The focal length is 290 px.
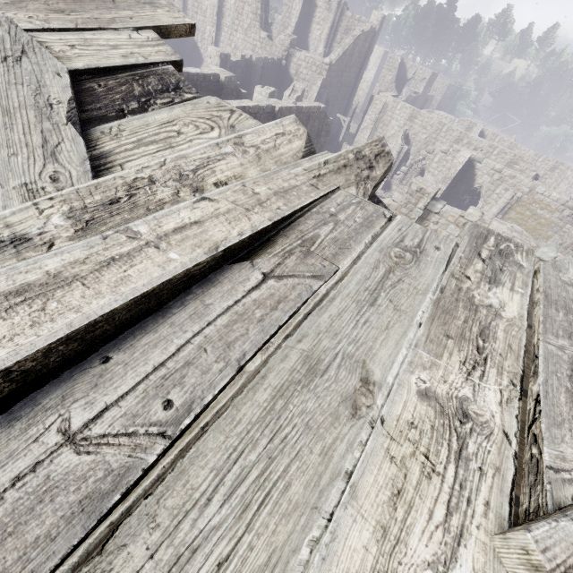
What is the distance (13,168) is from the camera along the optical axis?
78.7 inches

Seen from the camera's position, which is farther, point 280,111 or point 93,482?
point 280,111

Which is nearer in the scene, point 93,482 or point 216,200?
point 93,482

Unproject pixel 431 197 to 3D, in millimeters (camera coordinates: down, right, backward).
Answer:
(-4390, 7169, -14117)

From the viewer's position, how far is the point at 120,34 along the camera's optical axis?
10.2 ft

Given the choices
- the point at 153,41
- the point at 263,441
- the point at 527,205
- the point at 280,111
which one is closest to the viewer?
the point at 263,441

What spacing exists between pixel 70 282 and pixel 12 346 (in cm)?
36

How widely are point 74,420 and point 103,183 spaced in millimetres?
1756

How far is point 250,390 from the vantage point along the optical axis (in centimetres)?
130

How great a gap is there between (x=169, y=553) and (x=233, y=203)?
6.32 feet

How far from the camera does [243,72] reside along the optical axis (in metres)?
25.8

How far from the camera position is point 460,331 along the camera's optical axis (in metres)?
1.73

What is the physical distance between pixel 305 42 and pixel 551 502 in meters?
47.0

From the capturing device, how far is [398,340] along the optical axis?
5.37ft

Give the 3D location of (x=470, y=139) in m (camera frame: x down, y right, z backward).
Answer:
(-13.71, 17.13, -26.67)

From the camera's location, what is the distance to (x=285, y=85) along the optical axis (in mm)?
30859

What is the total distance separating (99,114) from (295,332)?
270cm

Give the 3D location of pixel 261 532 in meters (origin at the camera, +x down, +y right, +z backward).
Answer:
(0.84, -0.08, -0.98)

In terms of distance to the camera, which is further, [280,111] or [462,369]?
[280,111]

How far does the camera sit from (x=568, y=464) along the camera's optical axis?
1183 mm

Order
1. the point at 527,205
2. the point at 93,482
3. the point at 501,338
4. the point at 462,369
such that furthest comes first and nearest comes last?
the point at 527,205 → the point at 501,338 → the point at 462,369 → the point at 93,482

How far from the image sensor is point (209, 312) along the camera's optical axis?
5.03 feet

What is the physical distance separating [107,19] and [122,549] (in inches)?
181
